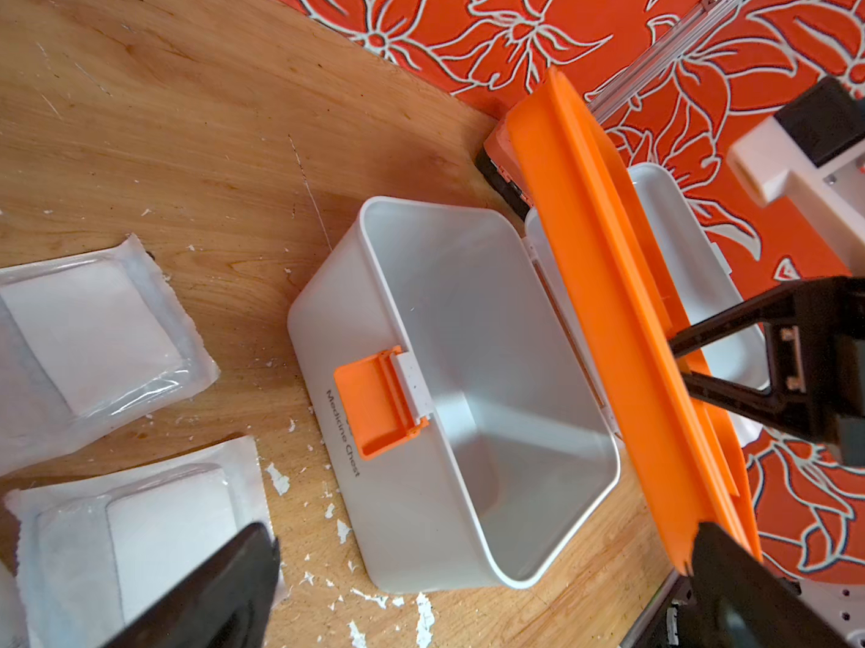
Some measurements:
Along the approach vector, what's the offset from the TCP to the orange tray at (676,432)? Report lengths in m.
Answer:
0.070 meters
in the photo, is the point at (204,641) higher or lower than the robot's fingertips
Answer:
lower
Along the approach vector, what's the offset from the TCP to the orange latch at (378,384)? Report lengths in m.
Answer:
0.111 meters
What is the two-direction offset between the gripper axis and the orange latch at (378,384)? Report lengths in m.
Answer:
0.055 meters left, 0.039 meters down
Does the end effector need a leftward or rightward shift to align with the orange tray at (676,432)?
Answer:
right
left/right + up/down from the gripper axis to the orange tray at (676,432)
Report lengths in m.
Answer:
0.080 meters right, 0.033 meters down
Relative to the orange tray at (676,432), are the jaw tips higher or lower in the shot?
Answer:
lower
